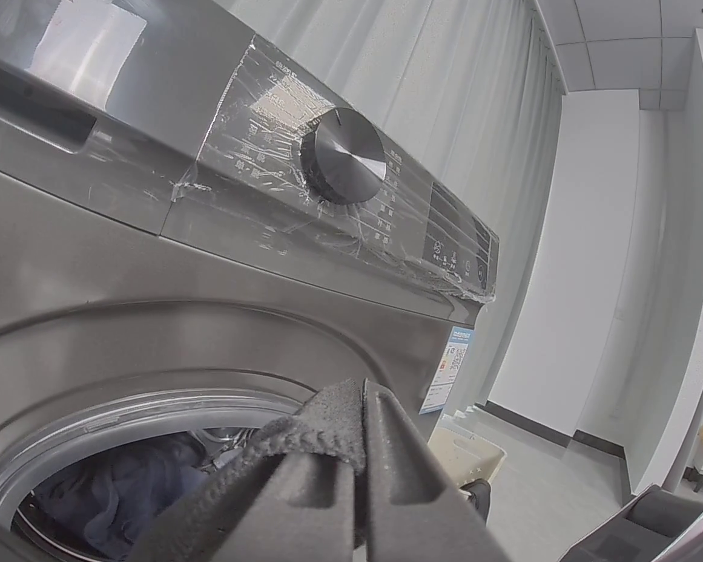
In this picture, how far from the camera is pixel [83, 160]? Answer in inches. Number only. 4.0
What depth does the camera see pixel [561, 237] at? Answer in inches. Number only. 84.2
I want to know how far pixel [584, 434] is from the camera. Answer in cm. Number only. 192.9
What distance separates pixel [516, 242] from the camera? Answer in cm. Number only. 191.2
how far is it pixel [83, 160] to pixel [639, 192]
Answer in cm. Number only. 295.5
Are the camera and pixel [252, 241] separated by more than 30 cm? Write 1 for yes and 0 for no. 0
